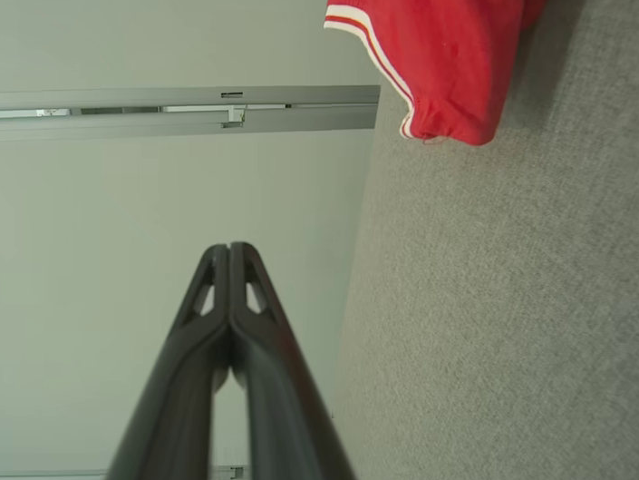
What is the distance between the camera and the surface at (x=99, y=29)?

45.6 cm

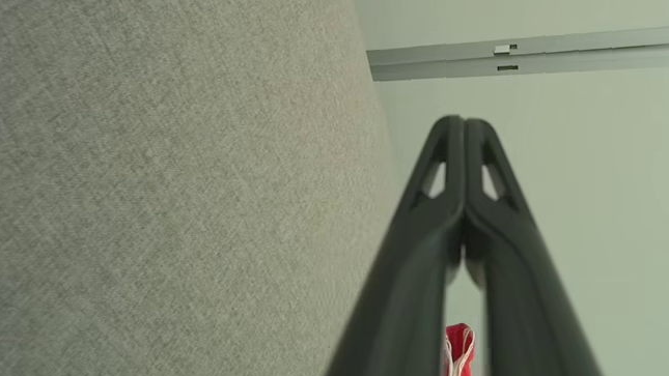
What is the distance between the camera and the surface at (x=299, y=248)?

30.6 cm

